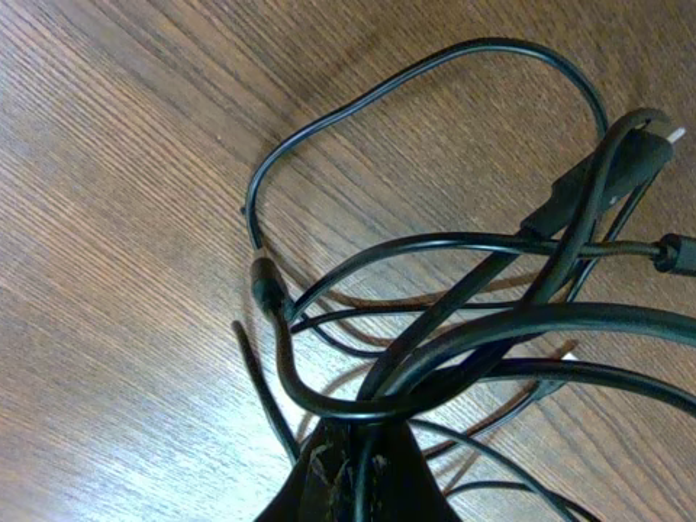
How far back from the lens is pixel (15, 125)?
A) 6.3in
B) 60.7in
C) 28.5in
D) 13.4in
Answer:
A
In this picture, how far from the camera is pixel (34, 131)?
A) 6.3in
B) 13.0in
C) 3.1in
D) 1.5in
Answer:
A
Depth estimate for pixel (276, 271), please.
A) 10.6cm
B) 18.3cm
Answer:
B
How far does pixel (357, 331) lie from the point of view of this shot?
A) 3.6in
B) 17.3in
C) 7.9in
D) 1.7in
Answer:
C
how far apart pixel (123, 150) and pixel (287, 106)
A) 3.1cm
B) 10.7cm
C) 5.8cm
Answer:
C
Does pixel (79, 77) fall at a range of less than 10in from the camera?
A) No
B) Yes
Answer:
B
